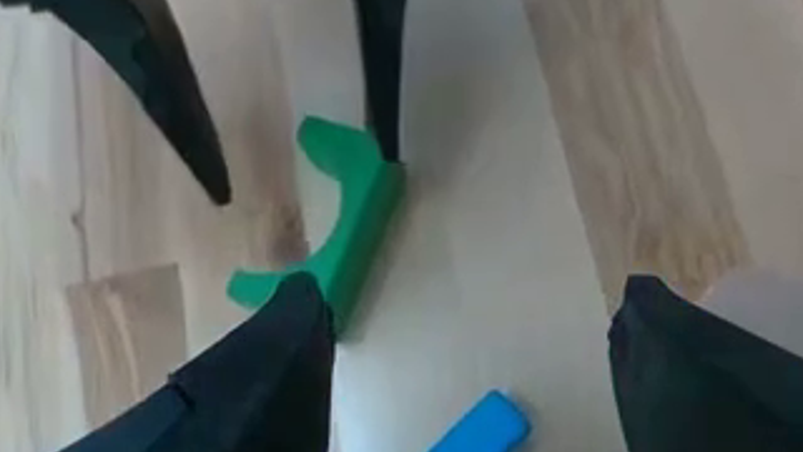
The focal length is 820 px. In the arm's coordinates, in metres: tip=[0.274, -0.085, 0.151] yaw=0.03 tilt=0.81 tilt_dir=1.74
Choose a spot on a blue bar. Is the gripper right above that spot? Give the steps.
Blue bar: at (490, 433)
Going straight down, the gripper lands at: (497, 440)
Offset right in the picture ≈ -0.002 m
Offset up in the picture ≈ 0.002 m
Picture right, in the arm's axes = (cos(yaw), sin(yaw)) = (cos(0.03), sin(0.03)) = (1.000, 0.030)
Picture up, in the arm's axes = (-sin(yaw), cos(yaw)) = (-0.030, 1.000)
Move = offset right × picture right + offset up × picture up = -0.002 × (1.000, 0.030) + 0.002 × (-0.030, 1.000) = (-0.002, 0.002) m
Target = tip + move = (0.274, -0.085) + (-0.002, 0.002) = (0.272, -0.083) m
Distance to move = √((-0.002)² + 0.002²) = 0.003 m
Lined up (within 0.02 m)? 0.003 < 0.02, so yes
